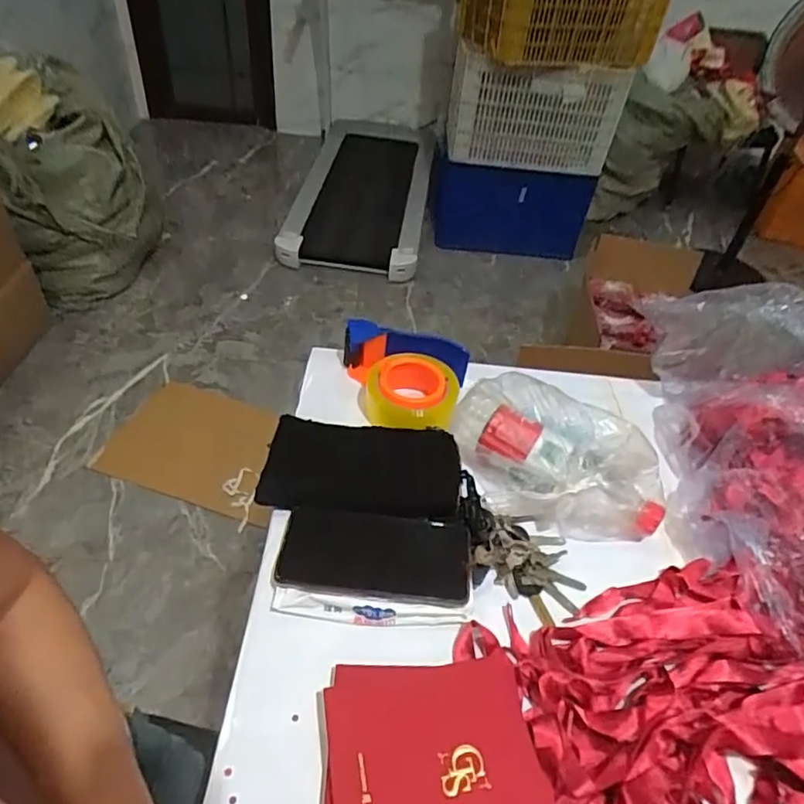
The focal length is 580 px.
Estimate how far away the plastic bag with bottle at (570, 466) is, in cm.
60.5
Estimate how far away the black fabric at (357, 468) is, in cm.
59.3
